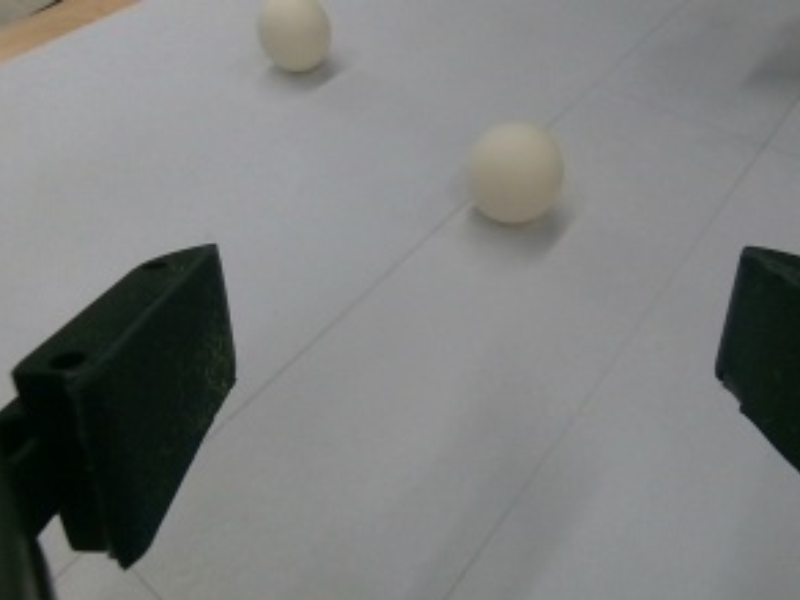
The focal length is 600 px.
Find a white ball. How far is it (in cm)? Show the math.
Location: (516, 160)
Edge pixels: (516, 124), (516, 223)
Apparent span = 223 − 124 = 99 px
Real span ≈ 3.8 cm
Depth = focal length × real span / apparent span = 600 × 3.8 / 99 = 23.0 cm
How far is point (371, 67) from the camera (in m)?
0.337
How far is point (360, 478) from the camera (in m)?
0.184
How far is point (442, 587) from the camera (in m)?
0.163
